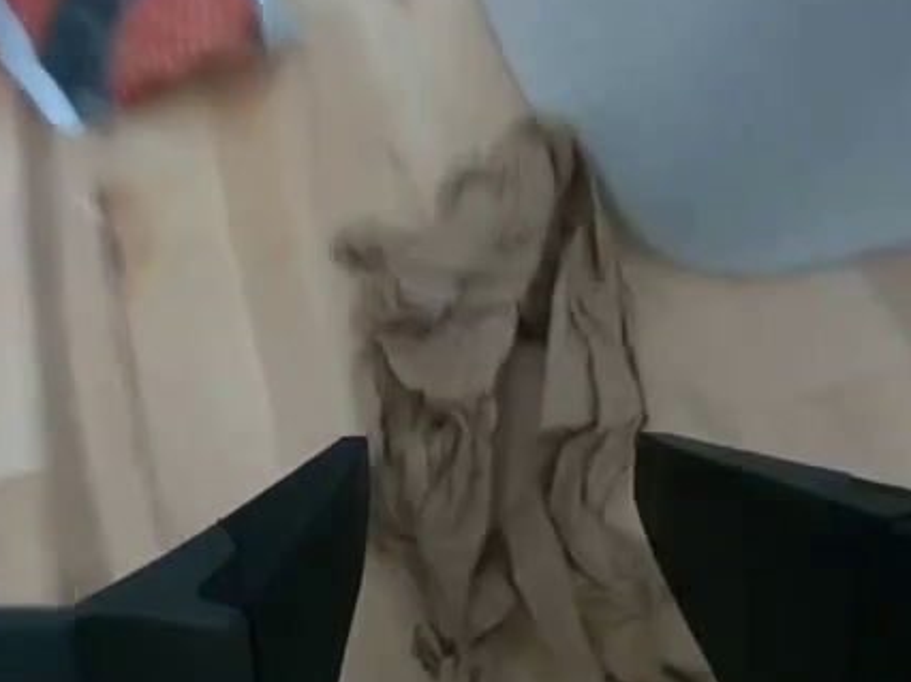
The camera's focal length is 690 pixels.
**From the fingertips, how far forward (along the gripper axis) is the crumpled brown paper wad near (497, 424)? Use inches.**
0.8 in

